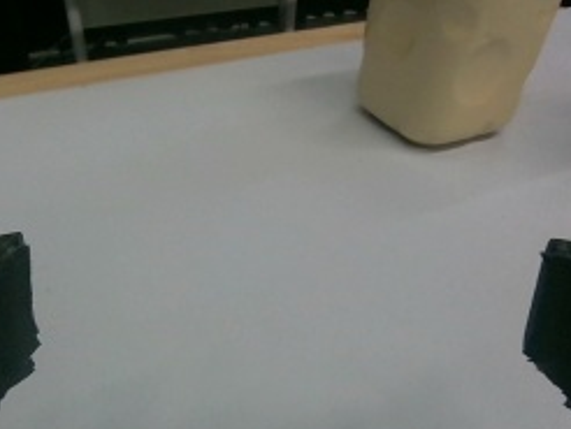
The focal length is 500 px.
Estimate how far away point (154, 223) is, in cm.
25.0
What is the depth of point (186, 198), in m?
0.27
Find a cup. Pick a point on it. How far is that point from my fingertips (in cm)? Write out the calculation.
Where the fingertips would meet: pixel (277, 266), depth ≈ 11.2 cm
Cup: pixel (453, 47), depth ≈ 26.2 cm
Ahead = object depth - fingertip depth = 26.2 - 11.2 = 15.0 cm
Right of the fingertips ≈ 10.7 cm
Down from the fingertips ≈ -10.6 cm
Straight-line distance = sqrt(ahead^2 + right^2 + down^2) = sqrt(15.0^2 + 10.7^2 + (-10.6)^2) = 21.3 cm
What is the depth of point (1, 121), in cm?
32.9
